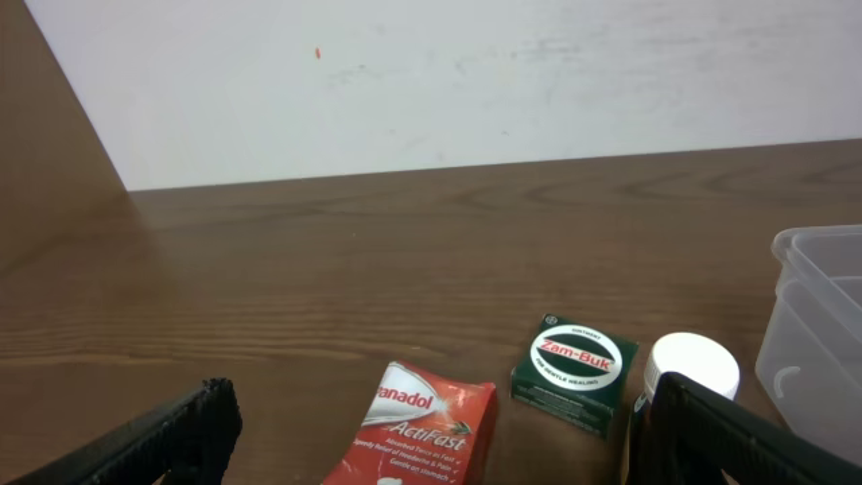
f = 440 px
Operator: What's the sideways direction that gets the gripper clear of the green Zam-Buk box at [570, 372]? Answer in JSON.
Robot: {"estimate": "left"}
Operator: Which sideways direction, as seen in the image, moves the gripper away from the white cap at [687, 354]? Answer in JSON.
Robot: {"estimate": "left"}
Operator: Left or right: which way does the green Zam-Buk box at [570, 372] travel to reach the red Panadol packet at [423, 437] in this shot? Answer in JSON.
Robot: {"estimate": "left"}
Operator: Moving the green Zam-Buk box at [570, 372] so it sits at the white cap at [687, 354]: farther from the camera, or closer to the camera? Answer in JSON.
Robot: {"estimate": "closer"}
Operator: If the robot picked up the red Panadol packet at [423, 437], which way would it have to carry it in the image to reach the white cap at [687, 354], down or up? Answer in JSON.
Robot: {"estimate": "up"}
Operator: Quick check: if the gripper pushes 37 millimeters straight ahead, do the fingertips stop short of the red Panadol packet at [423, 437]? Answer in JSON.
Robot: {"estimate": true}
